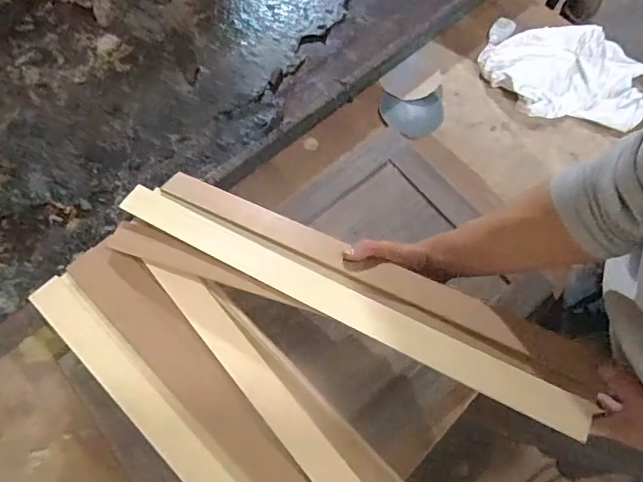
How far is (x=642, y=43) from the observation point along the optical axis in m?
1.707

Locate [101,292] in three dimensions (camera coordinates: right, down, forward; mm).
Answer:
(-273, 64, 577)

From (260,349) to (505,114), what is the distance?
64.5 cm

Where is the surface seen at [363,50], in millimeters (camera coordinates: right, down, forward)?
(84, -386, 938)

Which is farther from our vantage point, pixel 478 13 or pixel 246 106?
pixel 478 13

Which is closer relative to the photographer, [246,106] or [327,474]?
[327,474]

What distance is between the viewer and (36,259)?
72.6cm

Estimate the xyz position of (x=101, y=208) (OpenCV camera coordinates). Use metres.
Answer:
(-0.363, -0.054, 0.764)

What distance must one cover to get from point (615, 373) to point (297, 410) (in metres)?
0.339

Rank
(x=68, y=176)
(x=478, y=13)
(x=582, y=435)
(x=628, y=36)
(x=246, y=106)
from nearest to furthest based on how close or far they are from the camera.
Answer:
1. (x=582, y=435)
2. (x=68, y=176)
3. (x=246, y=106)
4. (x=478, y=13)
5. (x=628, y=36)

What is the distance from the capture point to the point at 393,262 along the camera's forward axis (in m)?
0.564

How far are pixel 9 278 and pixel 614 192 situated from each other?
79.3cm

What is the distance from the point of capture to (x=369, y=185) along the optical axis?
0.805 metres

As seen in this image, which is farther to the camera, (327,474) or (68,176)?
(68,176)

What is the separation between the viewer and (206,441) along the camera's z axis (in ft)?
1.737

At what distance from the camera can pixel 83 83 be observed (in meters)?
0.851

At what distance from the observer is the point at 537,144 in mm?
846

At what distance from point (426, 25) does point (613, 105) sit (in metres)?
0.388

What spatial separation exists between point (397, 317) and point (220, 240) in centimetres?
23.9

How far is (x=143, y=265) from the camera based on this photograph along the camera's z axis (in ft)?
1.933

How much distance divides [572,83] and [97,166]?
0.862 metres

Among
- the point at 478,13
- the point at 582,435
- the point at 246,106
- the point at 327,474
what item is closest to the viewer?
the point at 582,435

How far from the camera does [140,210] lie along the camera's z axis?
1.968 feet
